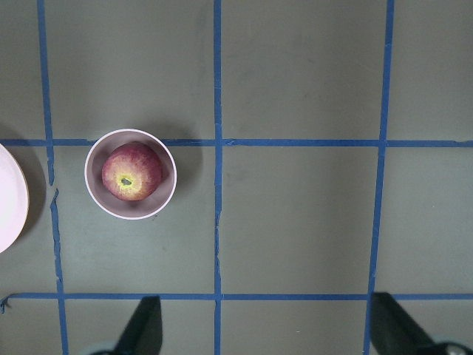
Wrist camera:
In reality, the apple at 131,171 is 8cm wide.
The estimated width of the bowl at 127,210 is 12cm.
